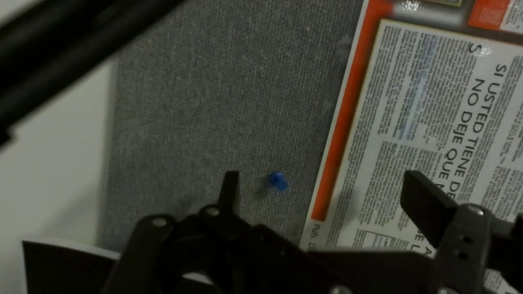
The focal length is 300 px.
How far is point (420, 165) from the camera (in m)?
0.182
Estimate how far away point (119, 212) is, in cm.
21.6
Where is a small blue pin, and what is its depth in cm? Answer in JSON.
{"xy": [276, 179], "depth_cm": 18.4}
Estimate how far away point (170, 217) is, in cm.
11.1
